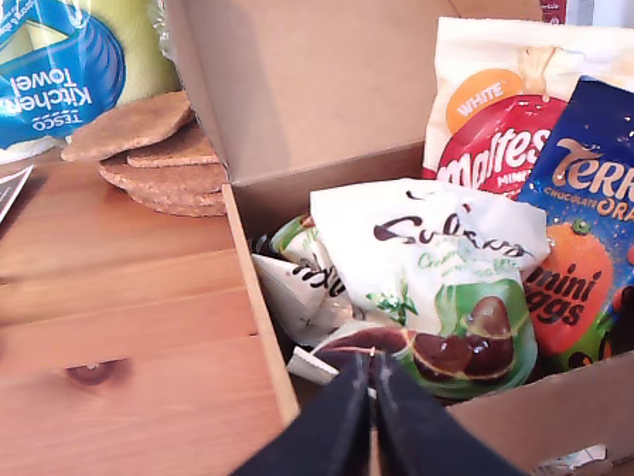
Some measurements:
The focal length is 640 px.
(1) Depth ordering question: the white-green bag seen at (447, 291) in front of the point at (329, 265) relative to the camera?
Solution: yes
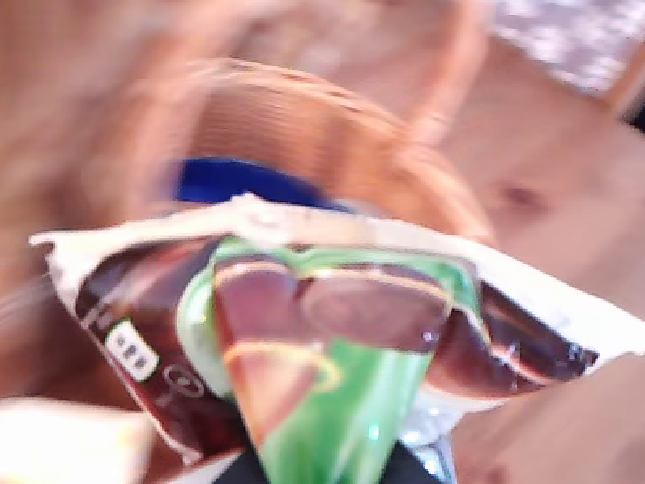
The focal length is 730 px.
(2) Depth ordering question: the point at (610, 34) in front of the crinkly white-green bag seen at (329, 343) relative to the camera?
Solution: no
